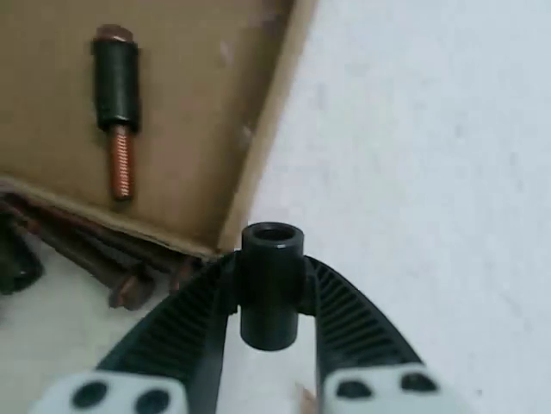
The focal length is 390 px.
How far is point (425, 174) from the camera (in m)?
0.186
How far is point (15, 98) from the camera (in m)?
0.178
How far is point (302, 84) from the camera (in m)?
0.191
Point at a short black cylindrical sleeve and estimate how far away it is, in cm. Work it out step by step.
Pixel: (271, 303)
Edges: (264, 350), (278, 223)
Size in pixels = sqrt((278 - 264)^2 + (350 - 223)^2) = 128 px
True size ≈ 4.0 cm
Depth = focal length * true size / size in pixels = 390 * 4.0 / 128 = 12.2 cm
